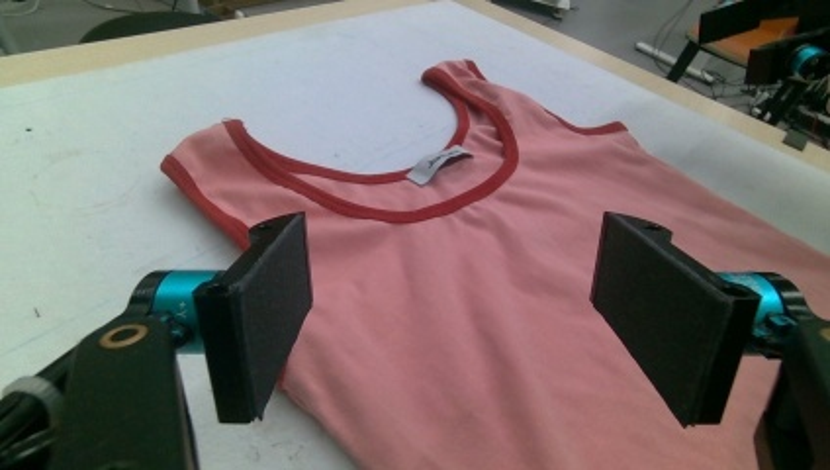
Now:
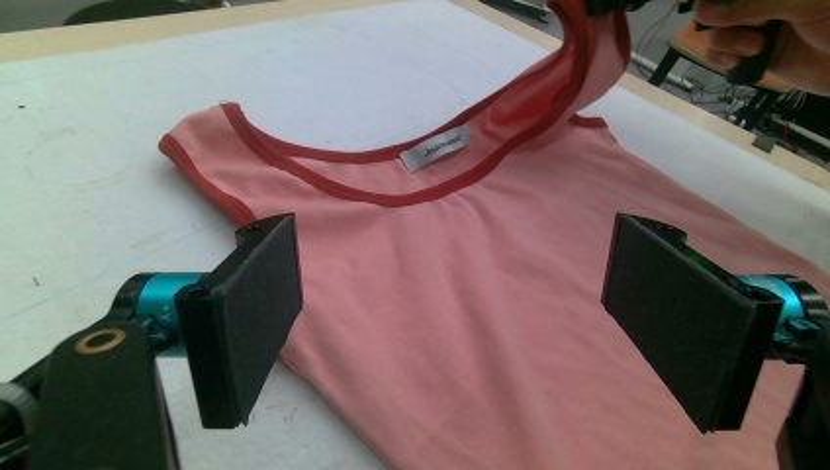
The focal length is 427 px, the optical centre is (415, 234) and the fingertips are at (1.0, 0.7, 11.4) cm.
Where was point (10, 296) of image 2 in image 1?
[10, 329]
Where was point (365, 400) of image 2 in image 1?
[373, 436]
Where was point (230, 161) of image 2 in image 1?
[233, 180]
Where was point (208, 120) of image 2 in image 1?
[210, 138]
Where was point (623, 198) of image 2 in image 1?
[647, 206]
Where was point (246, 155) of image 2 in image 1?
[250, 174]
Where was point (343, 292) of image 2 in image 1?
[350, 319]
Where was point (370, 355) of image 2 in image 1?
[379, 387]
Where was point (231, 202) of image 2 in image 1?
[234, 224]
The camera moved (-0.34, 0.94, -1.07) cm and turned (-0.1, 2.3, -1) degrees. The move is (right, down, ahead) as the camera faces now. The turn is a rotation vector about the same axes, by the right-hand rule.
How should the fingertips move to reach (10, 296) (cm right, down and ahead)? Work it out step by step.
Match in image 1: (10, 329)
Lens distortion: small
With the camera's turn undone = (10, 329) rotated by (0.1, -2.3, 1) degrees = (-25, 325)
Disparity in x = -25 - 10 = -35 px
Pixels from centre = -25 - 415 = -440 px
Depth = (focal length · move right - pixels from centre · move ahead) / disparity = (427 · (-0.34) - (-440) · (-1.07)) / (-35) = (-145.18 - 470.8) / (-35) = -615.98 / (-35) = 17.6 cm
Right of the camera ≈ -16.9 cm
Down from the camera ≈ 2.6 cm
Offset = (right, down, depth) - fingertips = (-16.9, 2.6, 17.6) - (1.0, 0.7, 11.4) = (-17.9, 1.9, 6.2) cm
Between the fingers? no
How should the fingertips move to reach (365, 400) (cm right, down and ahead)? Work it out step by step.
Match in image 1: (373, 436)
Lens distortion: small
With the camera's turn undone = (373, 436) rotated by (0.1, -2.3, 1) degrees = (352, 435)
Disparity in y = 435 - 400 = 35 px
Pixels from centre = 435 - 234 = 201 px
Depth = (focal length · move down - pixels from centre · move ahead) / disparity = (427 · 0.94 - 201 · (-1.07)) / 35 = (401.38 - (-215.07)) / 35 = 616.45 / 35 = 17.6 cm
Right of the camera = (x - centre x) · depth / focal length = (365 - 415) · 17.6 / 427 = -2.1 cm
Down from the camera = (y - centre y) · depth / focal length = (400 - 234) · 17.6 / 427 = 6.8 cm
Offset = (right, down, depth) - fingertips = (-2.1, 6.8, 17.6) - (1.0, 0.7, 11.4) = (-3.1, 6.1, 6.2) cm
Between the fingers? no
